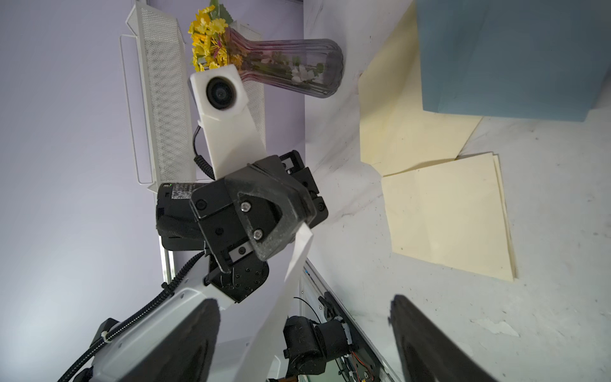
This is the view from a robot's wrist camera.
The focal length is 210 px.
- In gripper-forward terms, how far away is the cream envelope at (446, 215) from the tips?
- The gripper's remaining advance to be level with the cream envelope at (446, 215) is 5.4 inches.
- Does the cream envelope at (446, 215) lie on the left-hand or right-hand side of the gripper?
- To center on the cream envelope at (446, 215), the arm must translate right.
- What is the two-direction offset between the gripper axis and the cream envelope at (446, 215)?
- To line the gripper up with the cream envelope at (446, 215) in its own frame, it should move 6.2 inches right and 1.8 inches down.
